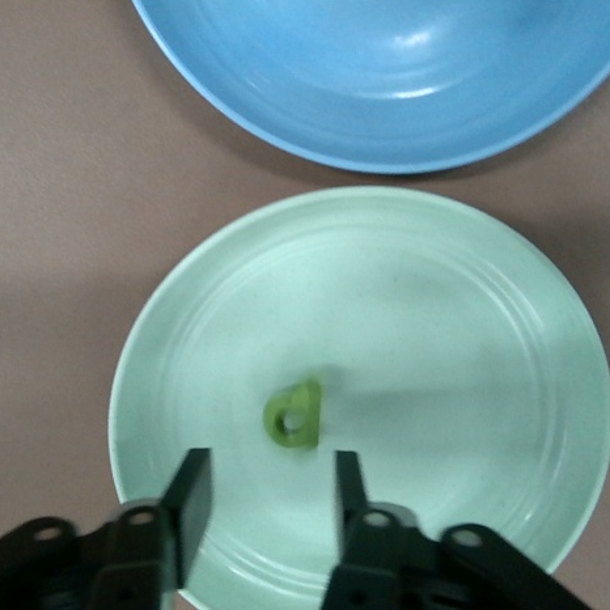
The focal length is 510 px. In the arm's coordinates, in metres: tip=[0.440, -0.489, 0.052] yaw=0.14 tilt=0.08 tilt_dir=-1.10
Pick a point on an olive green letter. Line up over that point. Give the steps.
Olive green letter: pixel (296, 416)
Going straight down, the gripper lands at: (275, 441)
Error right in the image ≈ 0.008 m
Error up in the image ≈ 0.008 m
Image right, in the arm's axes = (cos(yaw), sin(yaw)) = (cos(0.14), sin(0.14)) = (0.990, 0.140)
Image up, in the arm's axes = (-sin(yaw), cos(yaw)) = (-0.140, 0.990)
Move = error right × image right + error up × image up = 0.008 × (0.990, 0.140) + 0.008 × (-0.140, 0.990) = (0.007, 0.009) m
Target = tip + move = (0.440, -0.489) + (0.007, 0.009) = (0.447, -0.480) m
Distance to move = √(0.007² + 0.009²) = 0.011 m
Lined up already (within 0.02 m)? 0.011 < 0.02, so yes
